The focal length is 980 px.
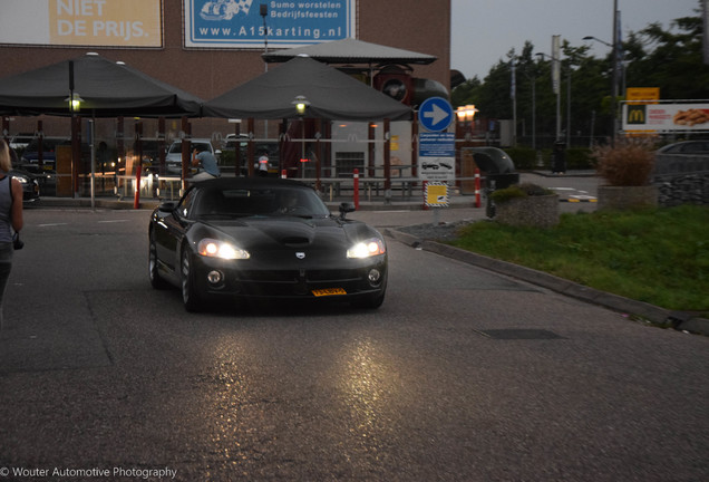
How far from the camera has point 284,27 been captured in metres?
55.4

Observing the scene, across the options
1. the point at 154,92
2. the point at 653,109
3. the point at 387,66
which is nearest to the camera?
the point at 154,92

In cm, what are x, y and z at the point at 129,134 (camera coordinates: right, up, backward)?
(-693, 329, -3027)

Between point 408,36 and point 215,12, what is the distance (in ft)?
39.6

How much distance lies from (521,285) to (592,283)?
0.98 meters

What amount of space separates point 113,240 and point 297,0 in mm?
40892

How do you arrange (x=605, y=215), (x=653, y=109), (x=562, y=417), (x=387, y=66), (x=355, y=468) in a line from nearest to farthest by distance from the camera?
(x=355, y=468), (x=562, y=417), (x=605, y=215), (x=387, y=66), (x=653, y=109)

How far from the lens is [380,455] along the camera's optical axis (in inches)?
188

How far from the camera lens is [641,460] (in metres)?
4.82

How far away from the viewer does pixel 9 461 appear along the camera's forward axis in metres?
4.57

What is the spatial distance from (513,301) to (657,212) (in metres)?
8.36

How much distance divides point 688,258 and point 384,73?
21421 mm

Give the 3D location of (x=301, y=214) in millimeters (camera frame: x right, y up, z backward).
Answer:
(-554, 274, -10250)

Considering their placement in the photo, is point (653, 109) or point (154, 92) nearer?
point (154, 92)

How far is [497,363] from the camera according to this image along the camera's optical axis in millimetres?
7203

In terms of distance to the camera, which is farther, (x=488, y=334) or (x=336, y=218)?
(x=336, y=218)

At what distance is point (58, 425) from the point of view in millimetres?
5207

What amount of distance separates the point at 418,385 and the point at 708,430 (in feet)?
5.90

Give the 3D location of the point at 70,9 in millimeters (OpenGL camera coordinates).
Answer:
(-16611, 13544, -57406)

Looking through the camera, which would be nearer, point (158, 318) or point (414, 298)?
point (158, 318)

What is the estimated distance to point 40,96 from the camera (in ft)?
86.7

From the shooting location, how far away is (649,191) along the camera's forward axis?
18.8 meters

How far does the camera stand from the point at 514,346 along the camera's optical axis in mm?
7941
